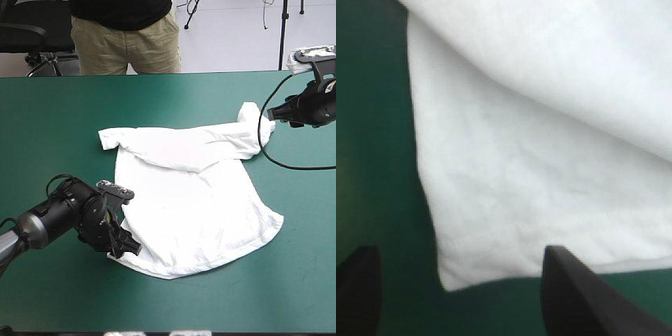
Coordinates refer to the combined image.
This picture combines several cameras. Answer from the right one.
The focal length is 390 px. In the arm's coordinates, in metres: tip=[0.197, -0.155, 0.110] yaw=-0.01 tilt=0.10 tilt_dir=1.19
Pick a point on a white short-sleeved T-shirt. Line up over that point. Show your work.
White short-sleeved T-shirt: pixel (550, 158)
Going straight down, the gripper lands at: (461, 235)
Error right in the picture ≈ 0.033 m
Error up in the picture ≈ 0.028 m
Picture right, in the arm's axes = (cos(yaw), sin(yaw)) = (cos(-0.01), sin(-0.01)) = (1.000, -0.010)
Picture up, in the arm's axes = (-sin(yaw), cos(yaw)) = (0.010, 1.000)
Move = error right * picture right + error up * picture up = 0.033 * (1.000, -0.010) + 0.028 * (0.010, 1.000) = (0.033, 0.028) m
New position = tip + move = (0.197, -0.155) + (0.033, 0.028) = (0.230, -0.127) m
Length of the move = sqrt(0.033^2 + 0.028^2) = 0.043 m
Lined up before moving (within 0.02 m)? 0.043 >= 0.02, so no
